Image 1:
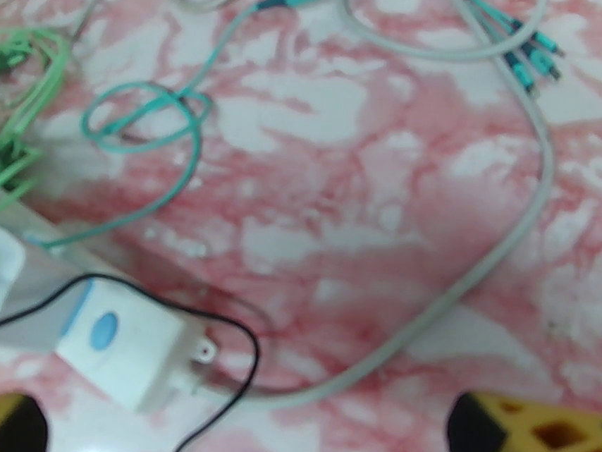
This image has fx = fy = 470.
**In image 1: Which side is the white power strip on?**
Left

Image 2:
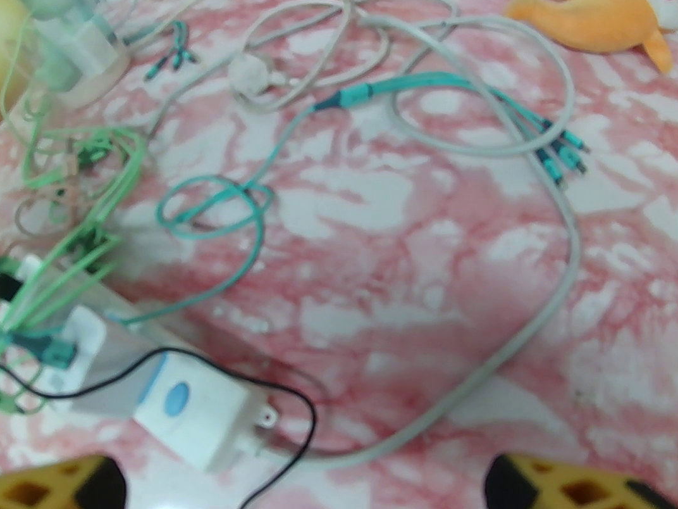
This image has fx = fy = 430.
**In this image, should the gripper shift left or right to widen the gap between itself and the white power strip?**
Right

